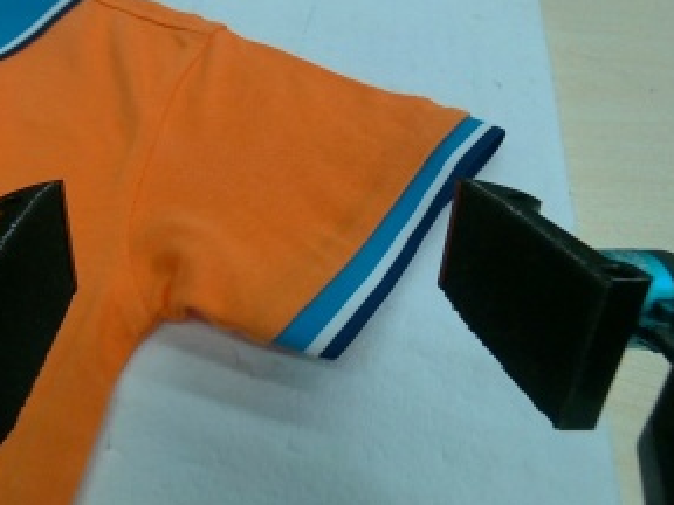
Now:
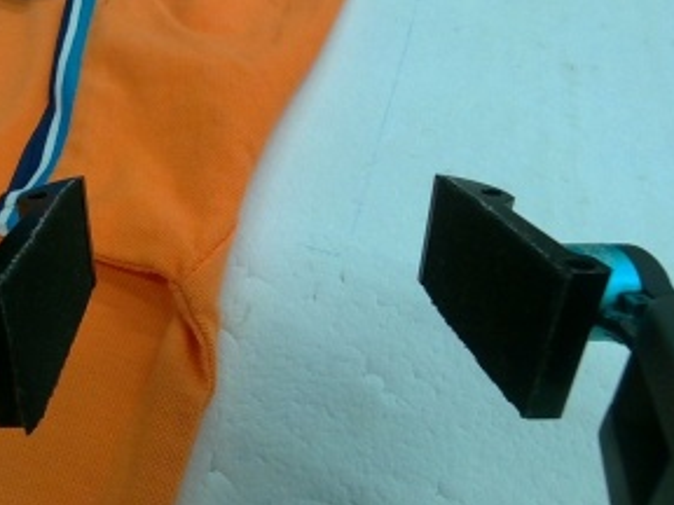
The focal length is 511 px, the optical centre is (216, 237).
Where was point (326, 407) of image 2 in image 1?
[211, 389]
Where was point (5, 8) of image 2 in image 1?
out of view
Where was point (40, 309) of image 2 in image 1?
on the gripper
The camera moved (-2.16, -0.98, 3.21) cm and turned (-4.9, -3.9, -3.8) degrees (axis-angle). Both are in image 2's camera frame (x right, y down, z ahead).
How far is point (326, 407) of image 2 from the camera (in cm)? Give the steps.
Same point in image 1: (211, 389)
Lens distortion: small
Corrected for the turn = (211, 389) rotated by (4.9, 3.9, 3.8) degrees = (237, 343)
Parallax in x = 237 − 326 = -89 px
Pixels from centre = 237 − 216 = 21 px
Depth = (focal length × move right − pixels from centre × move ahead) ÷ parallax = (511 × (-2.16) − 21 × 3.21) ÷ (-89) = (-1103.76 − 67.41) ÷ (-89) = -1171.17 ÷ (-89) = 13.2 cm
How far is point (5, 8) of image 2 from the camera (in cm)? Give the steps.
Same point in image 1: out of view, so can't triangulate
Depth by eye ≈ 24.5 cm
